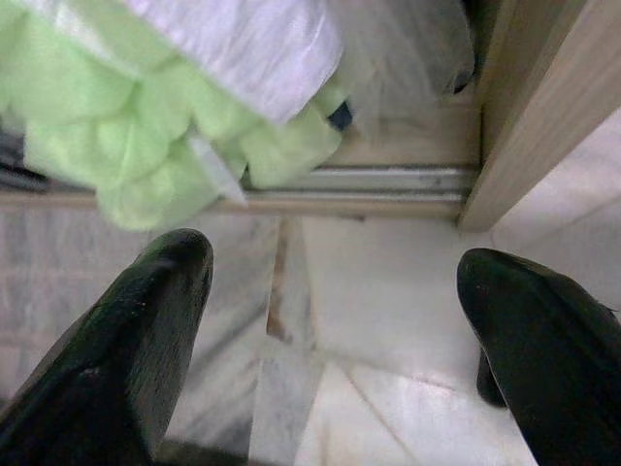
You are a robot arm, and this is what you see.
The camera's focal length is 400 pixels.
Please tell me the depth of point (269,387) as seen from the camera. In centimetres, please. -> approx. 63.8 centimetres
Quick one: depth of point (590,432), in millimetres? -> approx. 61 millimetres
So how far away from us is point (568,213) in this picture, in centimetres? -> approx. 57.3 centimetres
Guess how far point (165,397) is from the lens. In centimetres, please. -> approx. 7.5 centimetres
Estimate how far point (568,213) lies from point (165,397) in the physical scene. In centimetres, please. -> approx. 64.1 centimetres
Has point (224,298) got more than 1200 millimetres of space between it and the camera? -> no
